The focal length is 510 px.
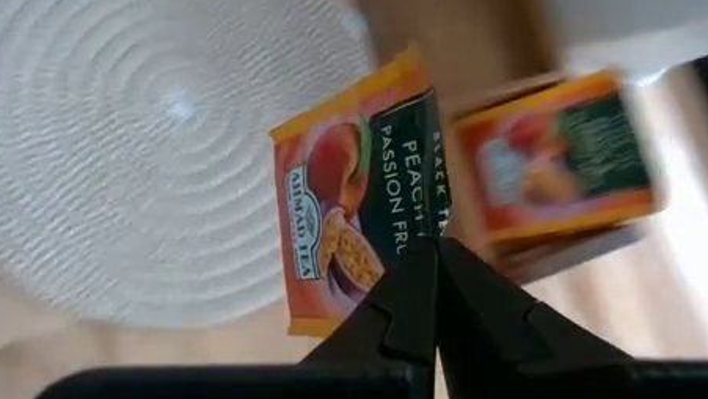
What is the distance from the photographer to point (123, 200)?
0.747 ft

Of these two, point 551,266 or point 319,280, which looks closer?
point 319,280

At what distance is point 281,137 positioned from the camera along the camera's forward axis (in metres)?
0.154

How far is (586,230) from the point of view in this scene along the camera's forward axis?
0.687 feet

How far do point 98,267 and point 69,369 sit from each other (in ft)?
0.137

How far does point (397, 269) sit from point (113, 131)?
18.8 centimetres

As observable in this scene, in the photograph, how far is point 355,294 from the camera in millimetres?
131

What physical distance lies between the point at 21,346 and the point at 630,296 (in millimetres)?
288

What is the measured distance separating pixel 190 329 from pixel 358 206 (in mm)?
134

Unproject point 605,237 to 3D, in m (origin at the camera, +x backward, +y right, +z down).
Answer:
(-0.201, 0.103, 0.016)

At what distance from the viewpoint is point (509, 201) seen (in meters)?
0.219

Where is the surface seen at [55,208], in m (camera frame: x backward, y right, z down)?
(-0.223, -0.125, 0.003)

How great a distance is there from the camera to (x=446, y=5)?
0.851 ft

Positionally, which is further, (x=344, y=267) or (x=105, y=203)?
(x=105, y=203)

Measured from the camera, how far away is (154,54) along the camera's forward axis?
0.781 ft

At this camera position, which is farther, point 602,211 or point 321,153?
point 602,211

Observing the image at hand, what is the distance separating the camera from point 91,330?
0.732ft

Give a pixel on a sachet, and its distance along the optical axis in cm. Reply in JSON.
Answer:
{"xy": [360, 189], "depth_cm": 12.9}
